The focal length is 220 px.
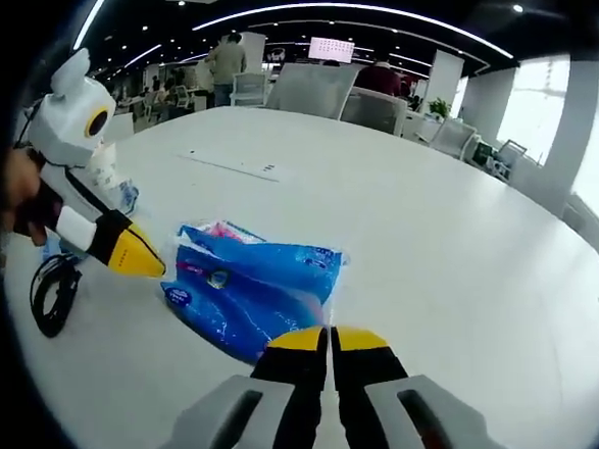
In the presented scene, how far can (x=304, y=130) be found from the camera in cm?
61.8

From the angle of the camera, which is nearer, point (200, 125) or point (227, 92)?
point (200, 125)

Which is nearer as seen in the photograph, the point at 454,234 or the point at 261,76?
the point at 454,234

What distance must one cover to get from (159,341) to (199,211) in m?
0.169

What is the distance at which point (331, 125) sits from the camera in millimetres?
734

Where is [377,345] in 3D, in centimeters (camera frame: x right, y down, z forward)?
(3.3, 5.4, 8.0)

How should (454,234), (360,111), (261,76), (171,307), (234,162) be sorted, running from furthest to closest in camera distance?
1. (261,76)
2. (360,111)
3. (234,162)
4. (454,234)
5. (171,307)

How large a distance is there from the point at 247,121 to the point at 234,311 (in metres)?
0.688

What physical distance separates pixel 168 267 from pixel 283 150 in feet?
1.136

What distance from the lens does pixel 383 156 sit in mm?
503

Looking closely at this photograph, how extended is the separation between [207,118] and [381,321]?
2.866 feet

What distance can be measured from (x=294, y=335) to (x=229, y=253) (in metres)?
0.081

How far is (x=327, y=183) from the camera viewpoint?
342 millimetres

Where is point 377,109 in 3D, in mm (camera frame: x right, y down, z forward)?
(410, -639, 1015)

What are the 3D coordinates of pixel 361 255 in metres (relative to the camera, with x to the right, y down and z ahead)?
(0.065, 0.033, 0.220)

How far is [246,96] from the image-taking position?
2.434 metres

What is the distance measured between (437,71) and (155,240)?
16.874 feet

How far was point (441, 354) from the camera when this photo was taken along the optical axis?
0.129m

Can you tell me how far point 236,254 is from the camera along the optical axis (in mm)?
151

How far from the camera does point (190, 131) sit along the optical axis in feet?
1.881

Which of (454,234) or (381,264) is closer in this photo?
(381,264)

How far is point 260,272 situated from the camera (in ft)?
0.472

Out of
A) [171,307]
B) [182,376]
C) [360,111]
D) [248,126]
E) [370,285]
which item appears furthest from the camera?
[360,111]
